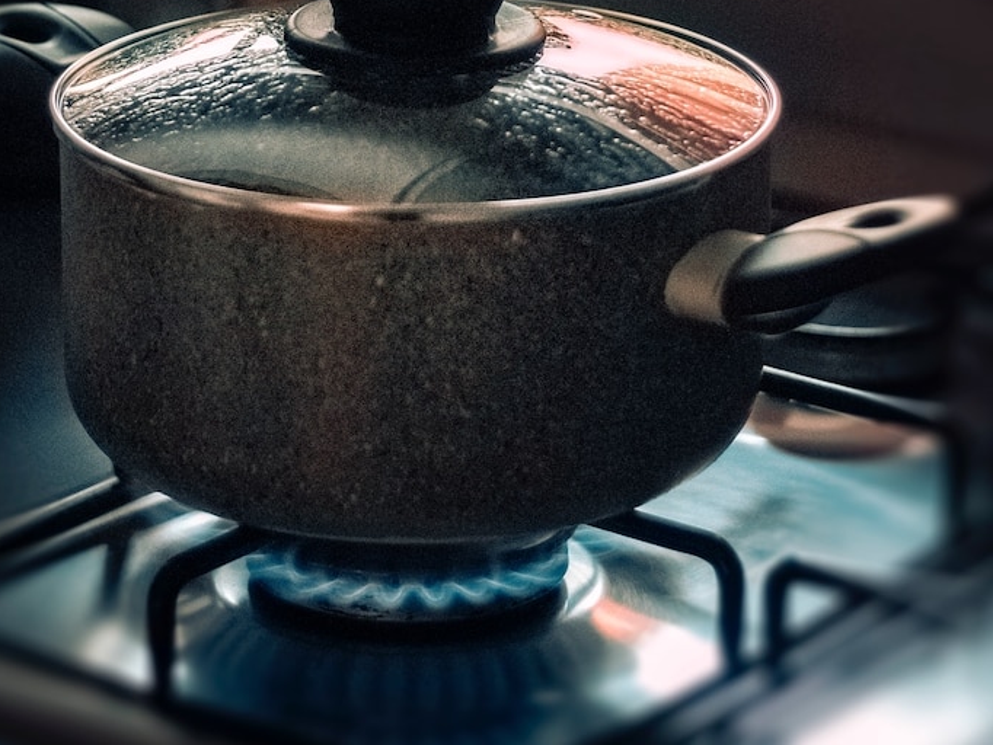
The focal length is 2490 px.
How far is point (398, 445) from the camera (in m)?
0.68
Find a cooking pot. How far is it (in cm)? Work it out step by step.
Position in the image: (421, 246)
Opposite edges: (64, 217), (909, 261)
Span in pixels = √((909 − 64)² + (261 − 217)²) = 846 px
Real span ≈ 23.4 cm
Distance from the camera = focal length × real span / span in pixels = 2490 × 23.4 / 846 = 68.9 cm
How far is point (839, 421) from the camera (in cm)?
87.5
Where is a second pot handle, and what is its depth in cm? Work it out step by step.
Position in the image: (804, 264)
Opposite edges: (667, 304), (958, 217)
Span in pixels = √((958 − 667)² + (304 − 217)²) = 304 px
Real span ≈ 8.2 cm
Distance from the camera = focal length × real span / span in pixels = 2490 × 8.2 / 304 = 67.2 cm
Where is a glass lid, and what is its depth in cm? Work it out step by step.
Position in the image: (417, 90)
Opposite edges: (56, 90), (772, 90)
Span in pixels = 772 − 56 = 716 px
Real span ≈ 20.5 cm
Distance from the camera = focal length × real span / span in pixels = 2490 × 20.5 / 716 = 71.3 cm
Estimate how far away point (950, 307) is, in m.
0.85
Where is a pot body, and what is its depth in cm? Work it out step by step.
Position in the image: (399, 354)
Opposite edges: (67, 342), (754, 365)
Span in pixels = √((754 − 67)² + (365 − 342)²) = 687 px
Real span ≈ 18.8 cm
Distance from the camera = focal length × real span / span in pixels = 2490 × 18.8 / 687 = 68.1 cm
